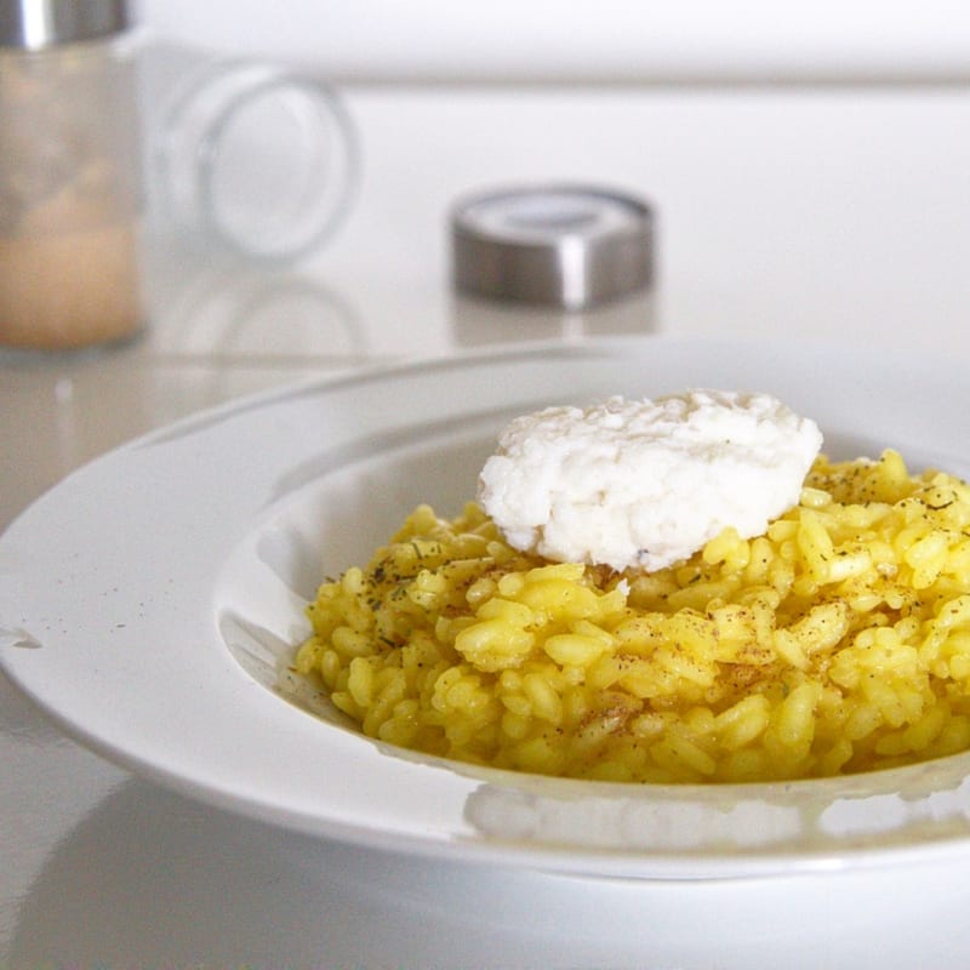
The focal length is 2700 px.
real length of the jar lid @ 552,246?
0.050 m
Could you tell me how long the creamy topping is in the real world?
0.055 m
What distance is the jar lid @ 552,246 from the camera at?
0.671 m
